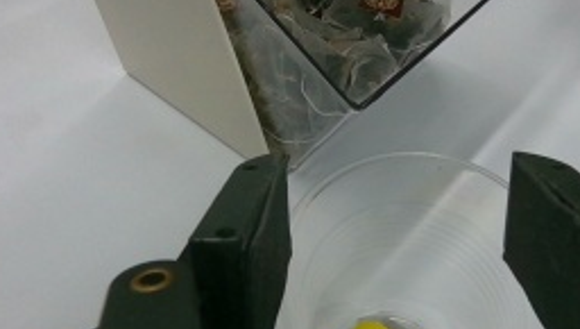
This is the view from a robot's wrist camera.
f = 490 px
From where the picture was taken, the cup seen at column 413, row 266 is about 0.215 m away.
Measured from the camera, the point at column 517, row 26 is 0.319 m away.
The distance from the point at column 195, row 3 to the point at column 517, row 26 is 0.231 m.
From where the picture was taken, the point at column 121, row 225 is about 0.240 m away.
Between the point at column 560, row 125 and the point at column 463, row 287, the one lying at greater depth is the point at column 560, row 125.
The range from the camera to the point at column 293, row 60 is 0.192 m.
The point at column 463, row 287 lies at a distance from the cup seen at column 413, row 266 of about 0.023 m.
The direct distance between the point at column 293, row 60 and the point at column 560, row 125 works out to 0.168 m.
